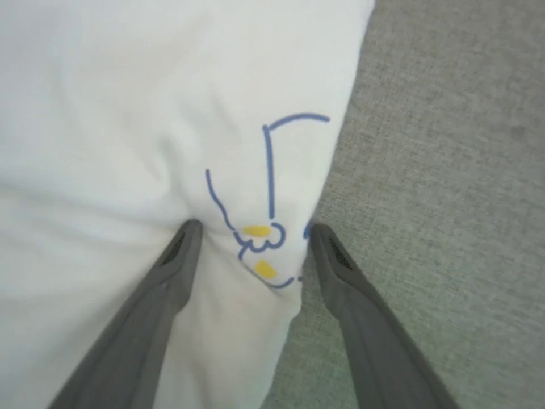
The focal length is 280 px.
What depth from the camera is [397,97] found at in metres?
0.09

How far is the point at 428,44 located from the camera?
8.5cm

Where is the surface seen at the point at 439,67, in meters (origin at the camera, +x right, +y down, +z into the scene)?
(0.049, -0.040, 0.085)

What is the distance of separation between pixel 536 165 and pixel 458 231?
0.03 metres

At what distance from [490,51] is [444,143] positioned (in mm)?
30

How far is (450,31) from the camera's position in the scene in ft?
0.28

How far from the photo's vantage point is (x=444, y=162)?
3.42 inches

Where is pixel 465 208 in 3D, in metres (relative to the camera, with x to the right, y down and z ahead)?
(0.057, 0.001, 0.087)

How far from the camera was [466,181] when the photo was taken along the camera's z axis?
8.7 centimetres

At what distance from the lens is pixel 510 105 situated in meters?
0.08

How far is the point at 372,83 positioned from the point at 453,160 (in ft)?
0.11

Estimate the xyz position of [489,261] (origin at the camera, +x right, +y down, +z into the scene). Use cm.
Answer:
(6.5, 1.7, 8.8)

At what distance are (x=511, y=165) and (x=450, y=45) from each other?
3.9 cm

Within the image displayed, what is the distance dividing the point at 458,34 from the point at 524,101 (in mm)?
27

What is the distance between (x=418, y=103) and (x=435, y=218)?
35mm

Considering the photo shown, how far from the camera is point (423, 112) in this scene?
86 mm

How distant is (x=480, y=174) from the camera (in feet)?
0.28

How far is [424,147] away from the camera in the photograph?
0.285 ft
